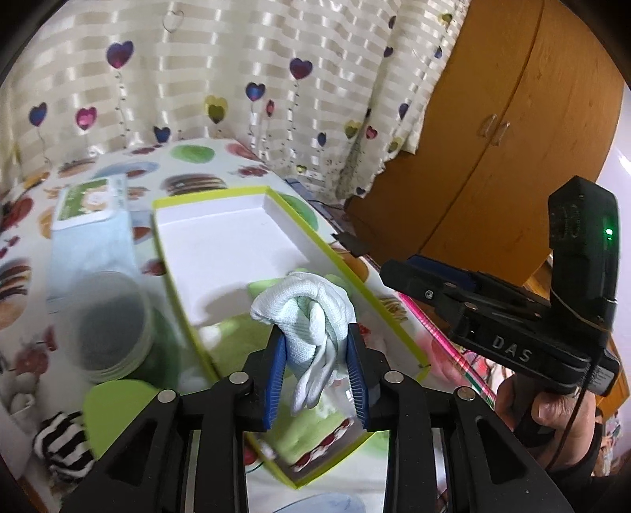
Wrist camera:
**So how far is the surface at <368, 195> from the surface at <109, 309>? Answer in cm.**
99.7 cm

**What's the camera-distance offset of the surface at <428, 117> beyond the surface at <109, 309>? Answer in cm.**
59.5 cm

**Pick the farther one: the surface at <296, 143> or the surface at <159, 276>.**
The surface at <296, 143>

